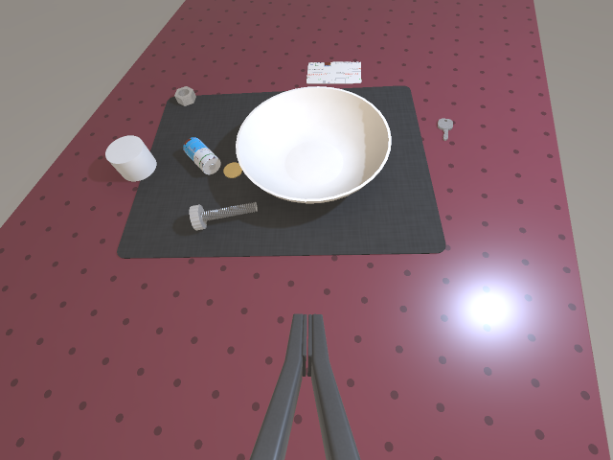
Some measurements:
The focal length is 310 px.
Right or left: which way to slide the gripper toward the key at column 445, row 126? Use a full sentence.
The key at column 445, row 126 lies to the gripper's right.
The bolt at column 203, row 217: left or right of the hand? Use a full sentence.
Relative to the end effector, the bolt at column 203, row 217 falls on the left.
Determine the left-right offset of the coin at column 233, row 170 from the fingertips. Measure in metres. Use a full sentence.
The sideways correction needed to align the end effector with the coin at column 233, row 170 is 0.102m left.
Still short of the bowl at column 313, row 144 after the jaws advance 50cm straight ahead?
no
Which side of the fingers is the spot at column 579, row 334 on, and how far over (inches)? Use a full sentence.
The off-center distance of the spot at column 579, row 334 from the gripper centerline is 10.0in right.
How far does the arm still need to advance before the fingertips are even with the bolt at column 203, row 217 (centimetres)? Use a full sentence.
The approach-axis offset between the TCP and the bolt at column 203, row 217 is 21.6cm.
